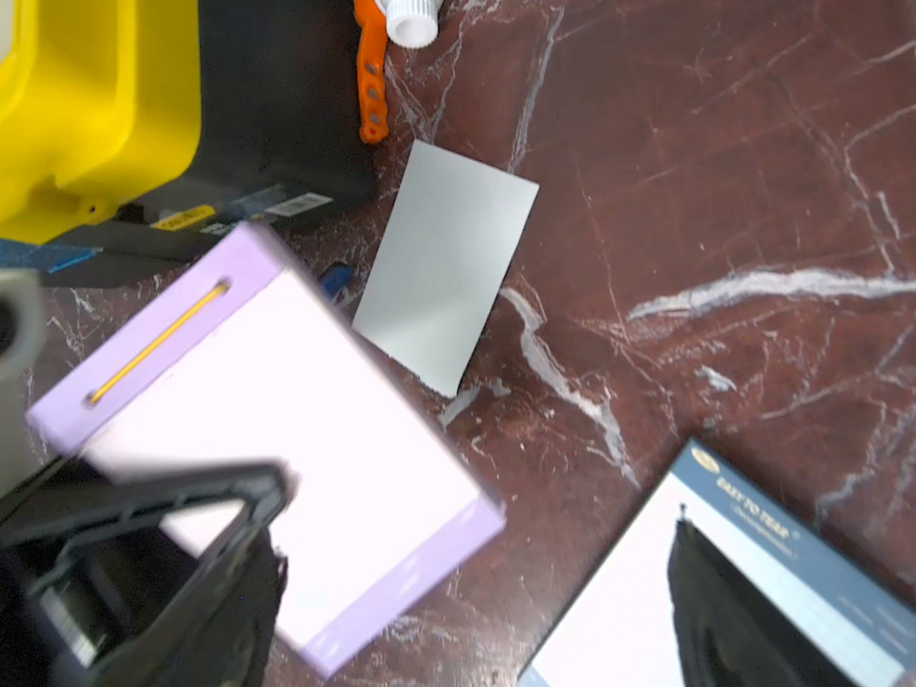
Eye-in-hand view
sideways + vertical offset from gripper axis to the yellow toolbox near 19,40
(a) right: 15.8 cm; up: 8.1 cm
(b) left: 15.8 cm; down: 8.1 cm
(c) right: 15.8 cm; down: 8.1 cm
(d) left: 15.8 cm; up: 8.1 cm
d
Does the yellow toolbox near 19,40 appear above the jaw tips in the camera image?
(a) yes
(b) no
a
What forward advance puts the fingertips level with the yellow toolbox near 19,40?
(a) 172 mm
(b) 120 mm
b
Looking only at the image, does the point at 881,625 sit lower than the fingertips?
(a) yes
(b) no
a
